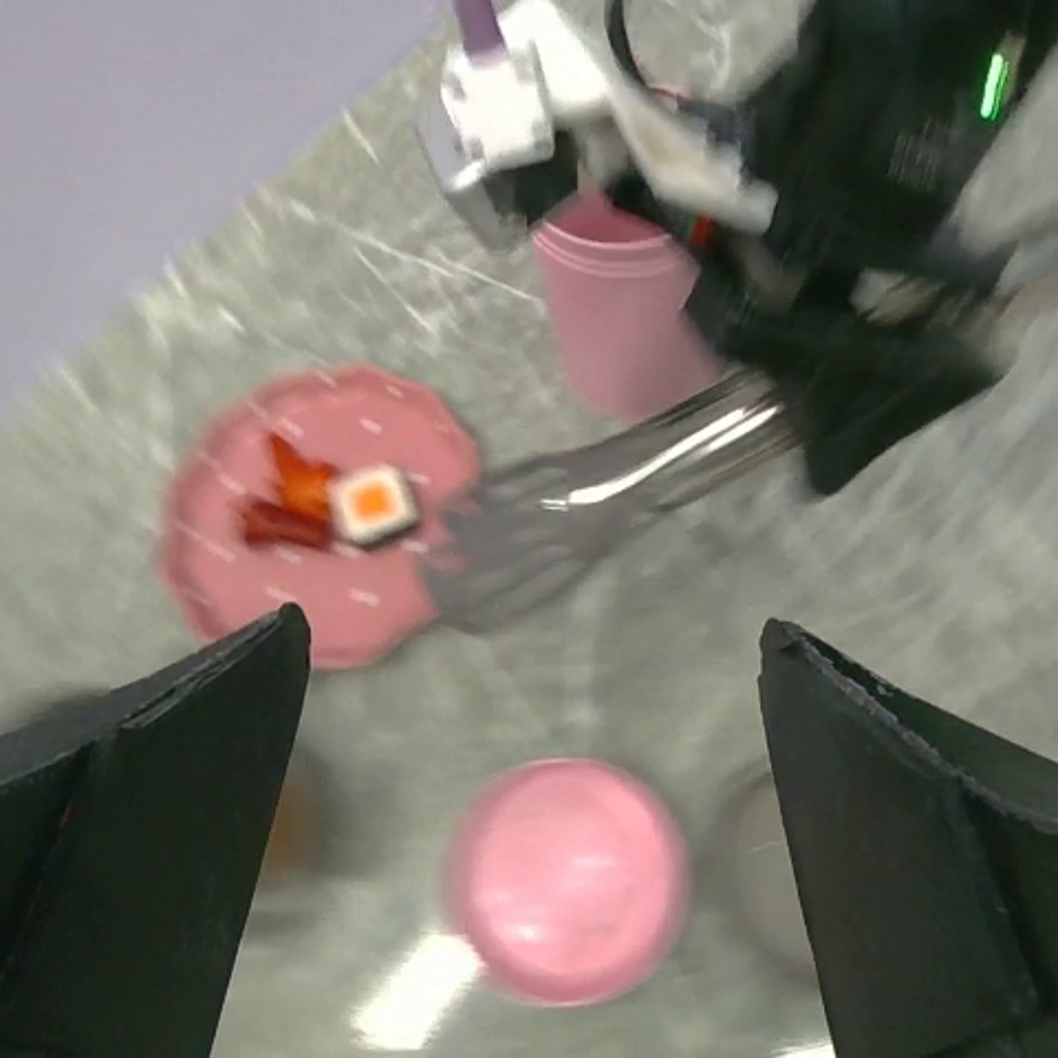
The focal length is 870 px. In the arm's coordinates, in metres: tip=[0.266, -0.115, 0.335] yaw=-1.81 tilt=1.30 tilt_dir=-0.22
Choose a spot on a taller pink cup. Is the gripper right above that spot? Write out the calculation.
Taller pink cup: at (624, 309)
Spot straight below the gripper: (613, 820)
Gap right in the image ≈ 0.014 m
Gap up in the image ≈ 0.235 m
Image right, in the arm's axes = (cos(yaw), sin(yaw)) = (cos(-1.81), sin(-1.81)) = (-0.237, -0.972)
Image up, in the arm's axes = (-sin(yaw), cos(yaw)) = (0.972, -0.237)
Move = gap right × image right + gap up × image up = 0.014 × (-0.237, -0.972) + 0.235 × (0.972, -0.237) = (0.225, -0.069) m
Goal = tip + move = (0.266, -0.115) + (0.225, -0.069) = (0.491, -0.184) m
Distance to move = √(0.225² + (-0.069)²) = 0.235 m
Lined up (within 0.02 m)? 0.235 ≥ 0.02, so no
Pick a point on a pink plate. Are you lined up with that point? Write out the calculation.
Pink plate: at (228, 585)
Spot straight below the gripper: (613, 820)
Gap right in the image ≈ -0.227 m
Gap up in the image ≈ 0.133 m
Image right, in the arm's axes = (cos(yaw), sin(yaw)) = (cos(-1.81), sin(-1.81)) = (-0.237, -0.972)
Image up, in the arm's axes = (-sin(yaw), cos(yaw)) = (0.972, -0.237)
Move = gap right × image right + gap up × image up = -0.227 × (-0.237, -0.972) + 0.133 × (0.972, -0.237) = (0.183, 0.189) m
Goal = tip + move = (0.266, -0.115) + (0.183, 0.189) = (0.449, 0.074) m
Distance to move = √(0.183² + 0.189²) = 0.263 m
Lined up (within 0.02 m)? 0.263 ≥ 0.02, so no
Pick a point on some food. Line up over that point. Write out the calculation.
Food: at (338, 503)
Spot straight below the gripper: (613, 820)
Gap right in the image ≈ -0.155 m
Gap up in the image ≈ 0.173 m
Image right, in the arm's axes = (cos(yaw), sin(yaw)) = (cos(-1.81), sin(-1.81)) = (-0.237, -0.972)
Image up, in the arm's axes = (-sin(yaw), cos(yaw)) = (0.972, -0.237)
Move = gap right × image right + gap up × image up = -0.155 × (-0.237, -0.972) + 0.173 × (0.972, -0.237) = (0.205, 0.110) m
Goal = tip + move = (0.266, -0.115) + (0.205, 0.110) = (0.471, -0.005) m
Distance to move = √(0.205² + 0.110²) = 0.233 m
Lined up before moving (within 0.02 m)? 0.233 ≥ 0.02, so no
